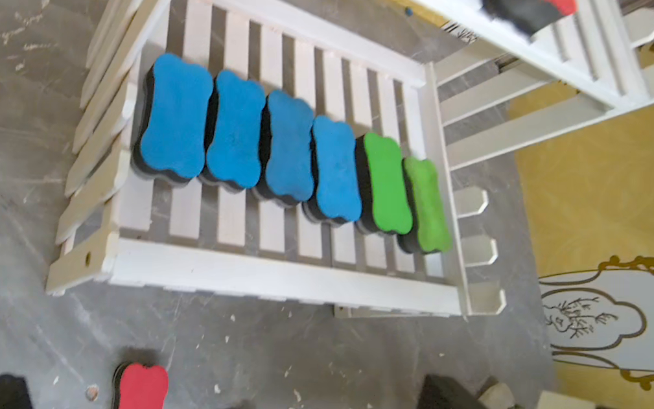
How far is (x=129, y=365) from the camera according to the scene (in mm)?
310

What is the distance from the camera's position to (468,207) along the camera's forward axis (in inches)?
15.39

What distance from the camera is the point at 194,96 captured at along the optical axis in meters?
0.248

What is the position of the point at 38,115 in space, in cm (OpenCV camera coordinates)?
(-24.0, -6.8, 31.3)

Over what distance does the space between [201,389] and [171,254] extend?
0.186m

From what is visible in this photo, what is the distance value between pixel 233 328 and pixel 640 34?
0.357m

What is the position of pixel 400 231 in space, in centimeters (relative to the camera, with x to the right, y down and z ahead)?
(4.8, 1.6, 34.0)

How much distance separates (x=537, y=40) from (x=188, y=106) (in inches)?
7.30

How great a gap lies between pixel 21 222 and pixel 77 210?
0.276 ft

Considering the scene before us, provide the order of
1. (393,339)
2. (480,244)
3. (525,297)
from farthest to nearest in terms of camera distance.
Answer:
1. (525,297)
2. (393,339)
3. (480,244)

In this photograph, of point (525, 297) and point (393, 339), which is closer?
point (393, 339)

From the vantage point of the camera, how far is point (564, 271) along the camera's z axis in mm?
819

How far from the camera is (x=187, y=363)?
1.191ft

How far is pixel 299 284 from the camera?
28.1 cm

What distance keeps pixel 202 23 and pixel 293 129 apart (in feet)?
0.316

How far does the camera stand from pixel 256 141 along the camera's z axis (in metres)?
0.271

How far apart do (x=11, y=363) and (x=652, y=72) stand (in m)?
0.455

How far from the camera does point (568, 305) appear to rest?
80.9cm

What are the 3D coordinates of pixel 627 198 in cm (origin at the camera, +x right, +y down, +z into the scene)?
(42.5, -1.6, 77.8)

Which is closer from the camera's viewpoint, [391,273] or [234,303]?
[391,273]

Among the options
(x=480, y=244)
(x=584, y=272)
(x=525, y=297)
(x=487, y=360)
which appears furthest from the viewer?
(x=584, y=272)

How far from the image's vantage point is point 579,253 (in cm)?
81.0

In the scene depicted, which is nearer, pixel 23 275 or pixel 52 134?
pixel 23 275
